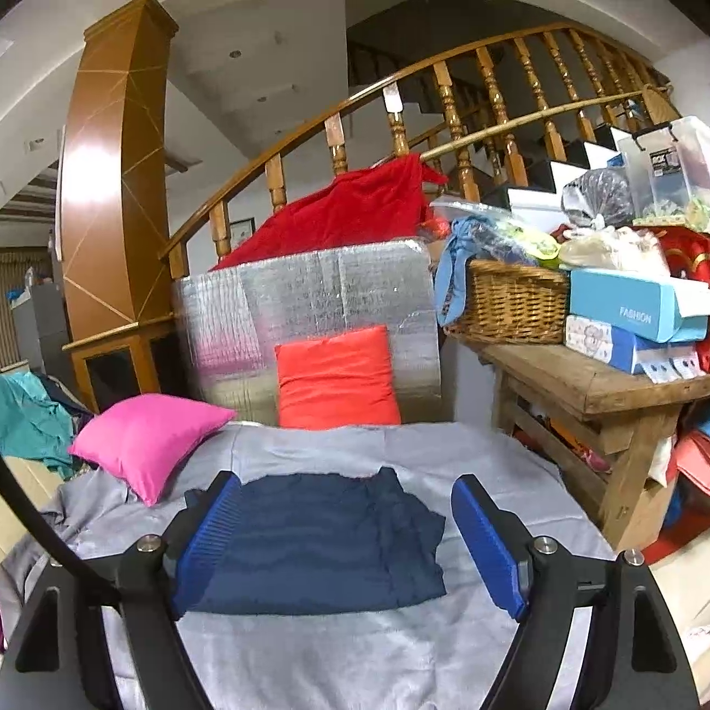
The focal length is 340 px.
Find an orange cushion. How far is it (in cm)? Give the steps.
Location: (338, 377)
Edge pixels: (278, 391), (392, 374)
Span in the image = √((392 − 278)² + (391 − 374)²) = 115 px
True span ≈ 38.8 cm
Depth = focal length × true span / span in the image = 340 × 38.8 / 115 = 114.7 cm
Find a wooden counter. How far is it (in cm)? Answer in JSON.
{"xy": [611, 382], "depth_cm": 43.0}
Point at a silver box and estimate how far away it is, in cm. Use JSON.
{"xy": [306, 295], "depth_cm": 114.9}
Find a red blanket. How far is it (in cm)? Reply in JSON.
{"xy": [344, 213], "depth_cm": 106.7}
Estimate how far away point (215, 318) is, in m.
1.172
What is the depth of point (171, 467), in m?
0.731
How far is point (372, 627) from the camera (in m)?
0.353
